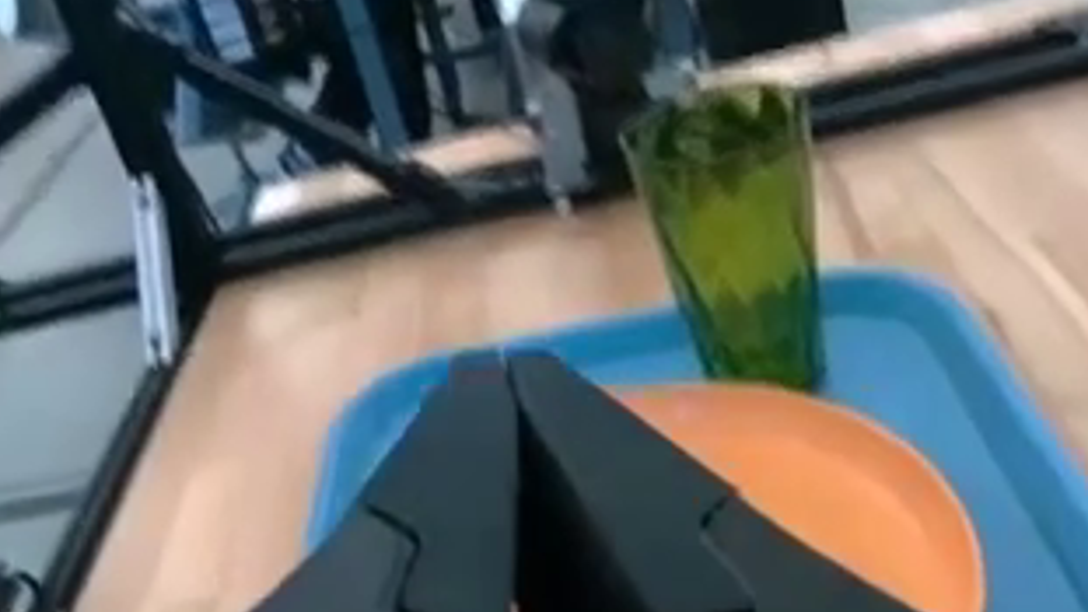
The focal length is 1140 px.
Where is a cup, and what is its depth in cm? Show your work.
Position in the image: (760, 271)
Opposite edges: (711, 91), (732, 380)
Size in the image = sqrt((732 - 711)^2 + (380 - 91)^2) = 290 px
Physical size: about 15.1 cm
Distance from the camera = focal length * physical size / size in the image = 1140 * 15.1 / 290 = 59.4 cm
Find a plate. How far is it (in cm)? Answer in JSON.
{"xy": [816, 463], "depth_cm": 52.6}
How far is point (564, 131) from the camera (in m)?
0.883
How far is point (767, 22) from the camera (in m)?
2.541
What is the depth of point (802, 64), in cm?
96.5
